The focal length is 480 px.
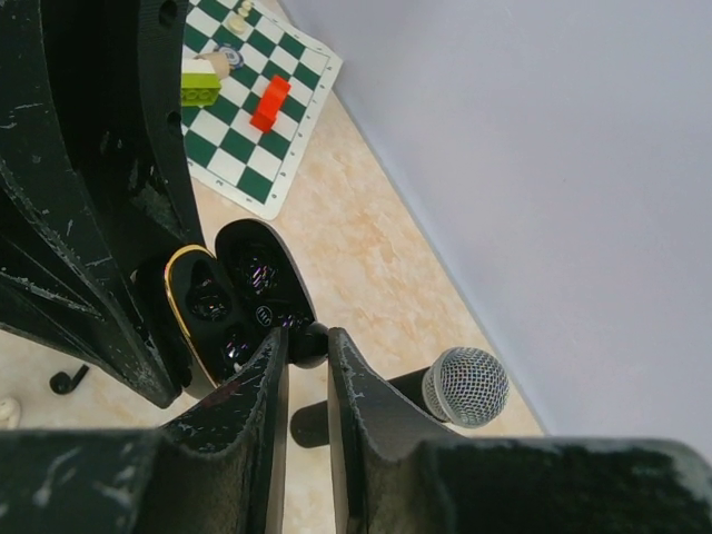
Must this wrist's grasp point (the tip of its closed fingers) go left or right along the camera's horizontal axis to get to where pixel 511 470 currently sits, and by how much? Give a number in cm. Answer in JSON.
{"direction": "right", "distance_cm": 2.5}

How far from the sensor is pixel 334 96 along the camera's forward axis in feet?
2.30

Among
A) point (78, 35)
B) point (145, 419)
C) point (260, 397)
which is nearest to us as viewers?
point (260, 397)

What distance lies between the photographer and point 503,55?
570 mm

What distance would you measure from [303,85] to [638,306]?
1.656 feet

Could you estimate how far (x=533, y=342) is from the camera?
67.2 cm

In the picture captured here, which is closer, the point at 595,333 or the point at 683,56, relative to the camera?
the point at 683,56

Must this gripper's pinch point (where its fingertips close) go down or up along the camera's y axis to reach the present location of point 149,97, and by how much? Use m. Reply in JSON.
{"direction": "up", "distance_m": 0.071}

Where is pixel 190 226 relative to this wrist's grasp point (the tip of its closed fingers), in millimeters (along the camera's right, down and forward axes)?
(-40, -35, 8)

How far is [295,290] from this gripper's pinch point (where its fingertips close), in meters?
0.01

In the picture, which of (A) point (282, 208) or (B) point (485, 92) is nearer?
(A) point (282, 208)

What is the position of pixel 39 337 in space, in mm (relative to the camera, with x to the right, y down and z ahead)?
(-101, 22, 145)

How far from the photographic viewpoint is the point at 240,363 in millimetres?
146

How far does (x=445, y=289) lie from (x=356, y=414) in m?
0.60

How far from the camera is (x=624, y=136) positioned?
52.3 centimetres

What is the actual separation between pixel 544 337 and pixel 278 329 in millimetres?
593

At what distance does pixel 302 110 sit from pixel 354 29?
15.1 cm

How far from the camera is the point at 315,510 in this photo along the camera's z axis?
0.44m

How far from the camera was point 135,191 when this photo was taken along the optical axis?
15.2cm

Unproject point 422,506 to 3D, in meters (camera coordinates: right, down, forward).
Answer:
(0.005, 0.018, 0.036)

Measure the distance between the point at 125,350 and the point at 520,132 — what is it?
0.55m

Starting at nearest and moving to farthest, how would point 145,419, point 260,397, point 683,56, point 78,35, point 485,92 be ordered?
point 260,397 → point 78,35 → point 145,419 → point 683,56 → point 485,92

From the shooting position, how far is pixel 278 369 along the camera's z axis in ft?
0.35

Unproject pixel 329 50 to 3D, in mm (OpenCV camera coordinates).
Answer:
(-40, -323, 716)

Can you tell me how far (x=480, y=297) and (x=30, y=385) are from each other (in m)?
0.55

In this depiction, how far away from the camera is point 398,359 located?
1.873 feet
